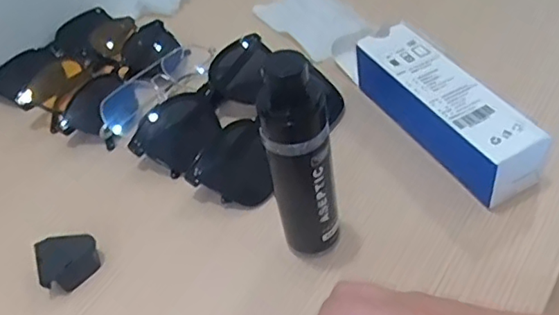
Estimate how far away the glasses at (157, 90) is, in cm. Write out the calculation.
Endpoints: (99, 135), (212, 48)
True span: about 12.3 cm
Span in the image = sqrt((212 - 99)^2 + (135 - 48)^2) = 143 px
Focal length: about 550 px
Depth = focal length * true span / span in the image = 550 * 12.3 / 143 = 47.3 cm
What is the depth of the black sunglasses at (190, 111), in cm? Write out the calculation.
Endpoints: (257, 34), (137, 156)
True span: about 13.8 cm
Span in the image = sqrt((257 - 137)^2 + (156 - 34)^2) = 171 px
Depth = focal length * true span / span in the image = 550 * 13.8 / 171 = 44.4 cm
